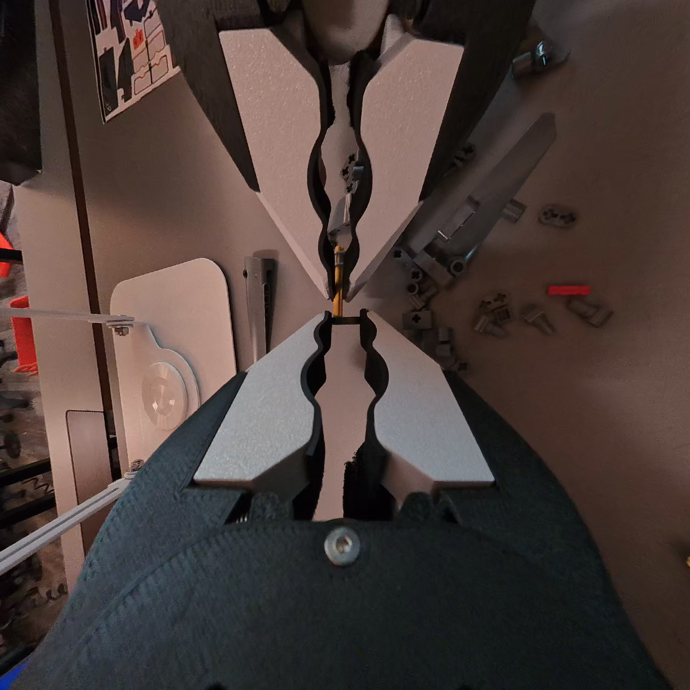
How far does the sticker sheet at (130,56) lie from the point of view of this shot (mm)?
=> around 262 mm
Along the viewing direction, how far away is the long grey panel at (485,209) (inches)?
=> around 5.8 in
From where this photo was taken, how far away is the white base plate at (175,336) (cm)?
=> around 25.9 cm
